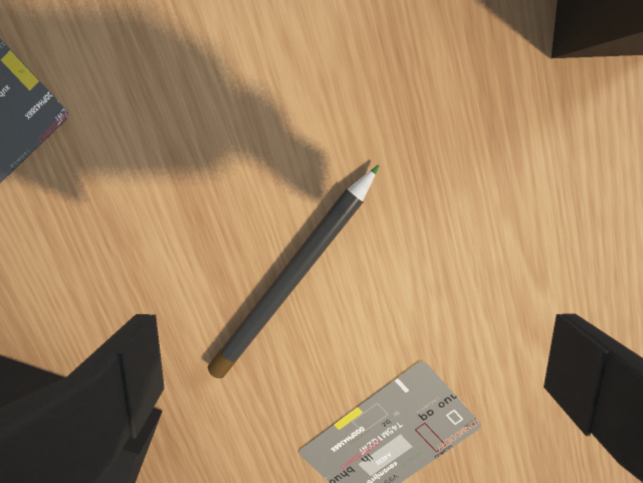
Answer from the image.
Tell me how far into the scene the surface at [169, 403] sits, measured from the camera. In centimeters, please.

~21.5 centimeters

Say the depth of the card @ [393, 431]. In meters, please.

~0.221 meters

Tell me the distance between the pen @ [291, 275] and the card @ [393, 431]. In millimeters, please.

~106 millimeters

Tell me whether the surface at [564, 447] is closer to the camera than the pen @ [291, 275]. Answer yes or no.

no

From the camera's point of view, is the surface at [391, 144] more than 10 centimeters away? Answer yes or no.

yes

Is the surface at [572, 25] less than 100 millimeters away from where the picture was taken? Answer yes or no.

no

